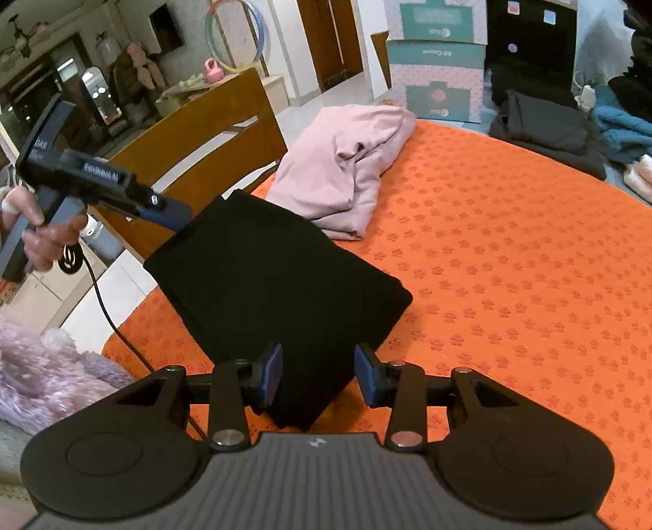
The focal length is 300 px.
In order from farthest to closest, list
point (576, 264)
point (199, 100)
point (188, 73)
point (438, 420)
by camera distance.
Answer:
point (188, 73)
point (199, 100)
point (576, 264)
point (438, 420)

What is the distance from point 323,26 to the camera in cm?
242.0

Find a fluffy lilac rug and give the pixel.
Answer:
[45,374]

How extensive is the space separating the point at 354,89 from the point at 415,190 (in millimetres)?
2900

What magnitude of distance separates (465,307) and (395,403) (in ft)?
0.694

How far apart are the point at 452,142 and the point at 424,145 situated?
48mm

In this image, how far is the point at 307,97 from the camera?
257.6cm

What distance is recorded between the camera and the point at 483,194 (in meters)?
0.327

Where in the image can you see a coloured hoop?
[234, 38]

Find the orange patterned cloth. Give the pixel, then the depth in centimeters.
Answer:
(530,265), 26.2 centimeters

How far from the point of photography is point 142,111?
10.506 feet

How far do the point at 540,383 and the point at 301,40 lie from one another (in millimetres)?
3056

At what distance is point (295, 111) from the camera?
2.499 m

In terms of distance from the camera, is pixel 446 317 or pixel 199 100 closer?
pixel 446 317

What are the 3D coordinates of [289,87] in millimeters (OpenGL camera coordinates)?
(-296, 1784, -2445)

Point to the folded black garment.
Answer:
(276,294)

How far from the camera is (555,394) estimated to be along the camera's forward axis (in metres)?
0.182

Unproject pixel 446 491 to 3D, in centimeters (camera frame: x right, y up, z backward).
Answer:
(2.2, -3.7, -4.0)

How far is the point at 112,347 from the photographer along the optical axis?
301mm

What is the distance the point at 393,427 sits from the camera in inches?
2.34
